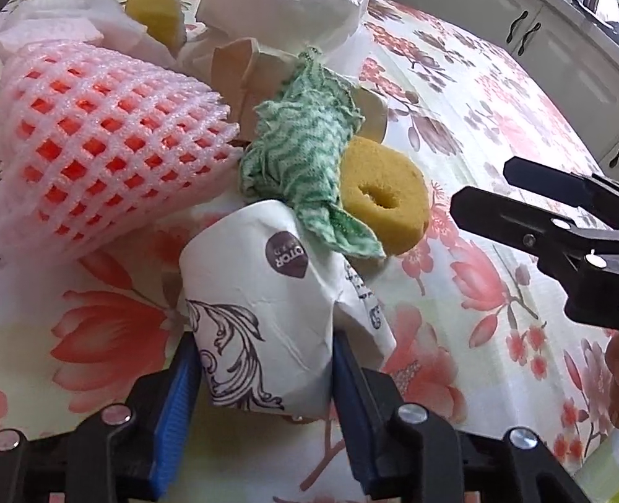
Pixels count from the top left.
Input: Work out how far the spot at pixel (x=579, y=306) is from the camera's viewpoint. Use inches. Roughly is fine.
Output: Approx. 4 in.
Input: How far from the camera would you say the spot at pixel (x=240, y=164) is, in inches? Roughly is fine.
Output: Approx. 5 in.
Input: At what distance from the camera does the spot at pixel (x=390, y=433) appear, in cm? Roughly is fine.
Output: Approx. 8 cm.
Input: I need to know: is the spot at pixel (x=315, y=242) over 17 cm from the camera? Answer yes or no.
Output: No.
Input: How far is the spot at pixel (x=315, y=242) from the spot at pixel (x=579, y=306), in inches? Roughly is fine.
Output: Approx. 3 in.
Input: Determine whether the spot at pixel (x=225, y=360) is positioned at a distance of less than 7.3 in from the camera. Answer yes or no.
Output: Yes.
